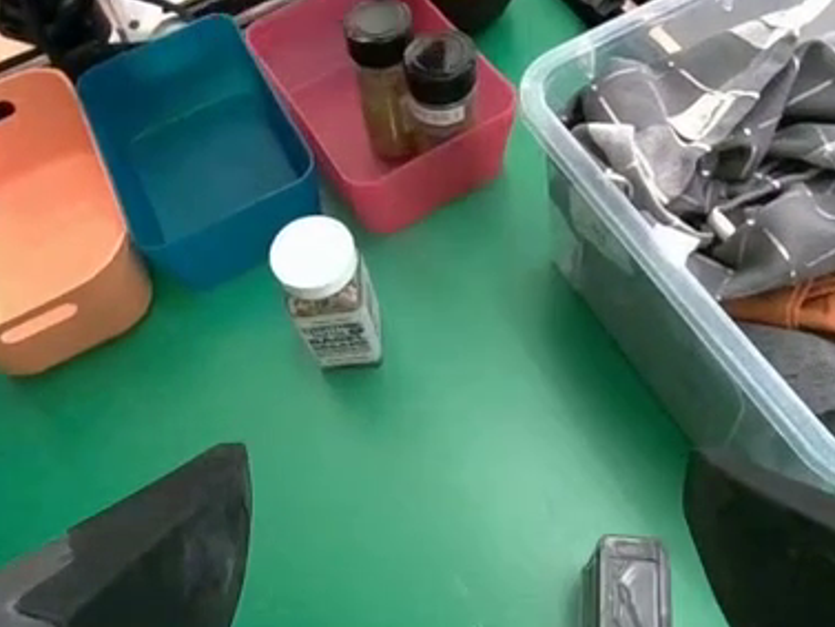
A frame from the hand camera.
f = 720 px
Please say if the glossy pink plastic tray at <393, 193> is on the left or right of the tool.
Left.

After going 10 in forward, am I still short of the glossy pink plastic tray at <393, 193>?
Yep.

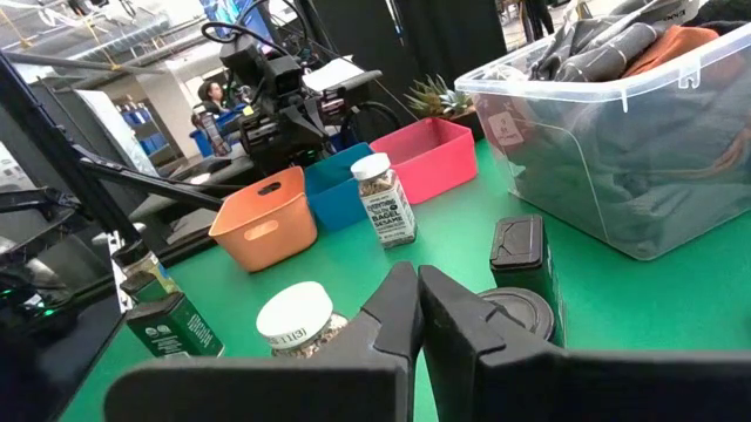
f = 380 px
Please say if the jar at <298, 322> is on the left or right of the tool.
Left.

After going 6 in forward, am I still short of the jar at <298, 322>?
Nope.

